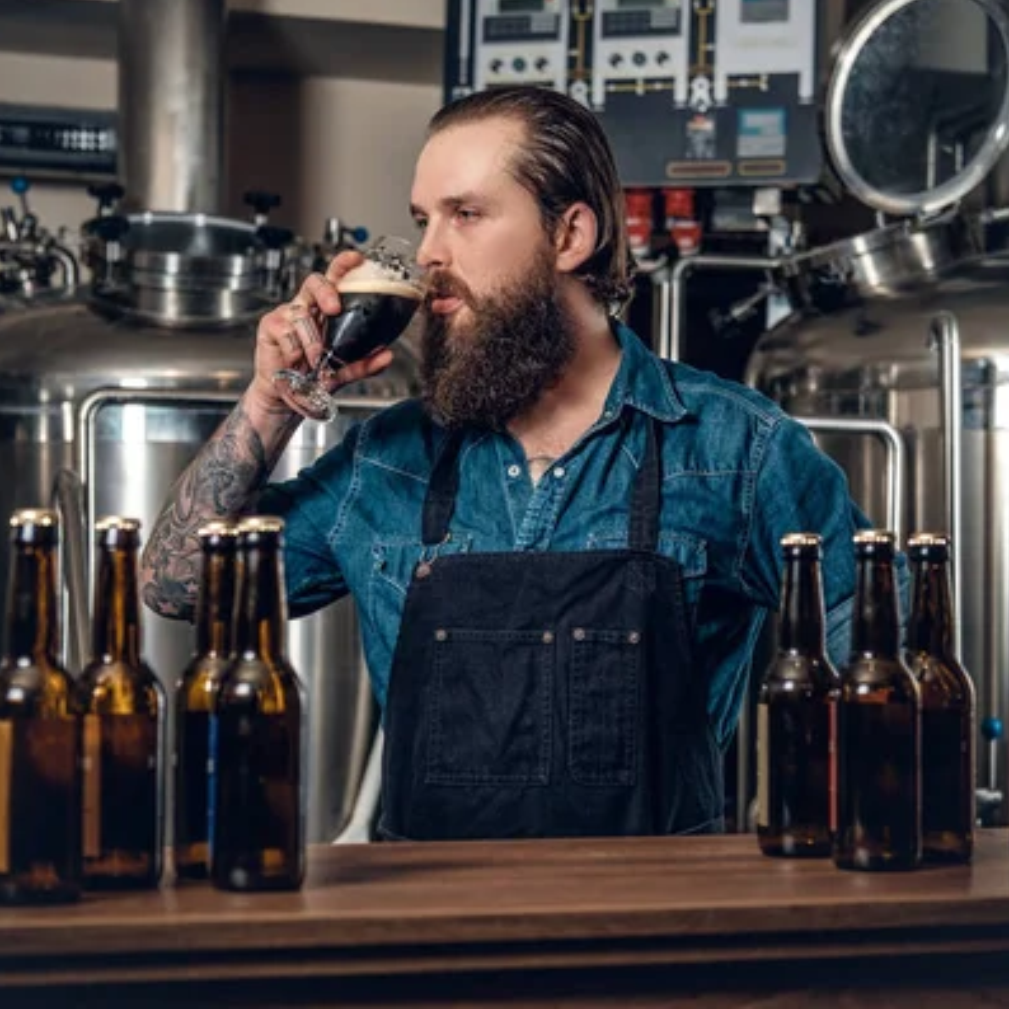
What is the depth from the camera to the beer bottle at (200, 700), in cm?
141.7
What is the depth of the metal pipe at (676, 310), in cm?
456.2
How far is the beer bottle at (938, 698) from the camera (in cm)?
157.1
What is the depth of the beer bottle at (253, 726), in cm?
138.4
